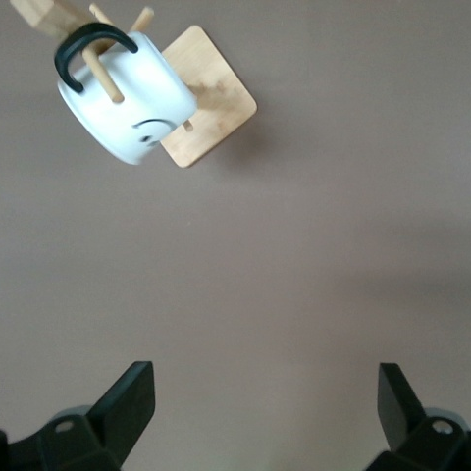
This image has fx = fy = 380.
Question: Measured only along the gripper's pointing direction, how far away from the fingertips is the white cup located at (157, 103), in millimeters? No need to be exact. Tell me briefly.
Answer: Approx. 187 millimetres.

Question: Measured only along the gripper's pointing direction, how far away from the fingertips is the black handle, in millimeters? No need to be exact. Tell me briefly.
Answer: Approx. 147 millimetres.

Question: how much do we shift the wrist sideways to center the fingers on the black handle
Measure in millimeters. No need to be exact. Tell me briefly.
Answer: From here, 142 millimetres left.

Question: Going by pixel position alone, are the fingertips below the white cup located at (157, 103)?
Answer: Yes.

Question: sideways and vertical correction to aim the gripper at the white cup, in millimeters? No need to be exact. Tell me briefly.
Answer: About 108 millimetres left and 167 millimetres up.

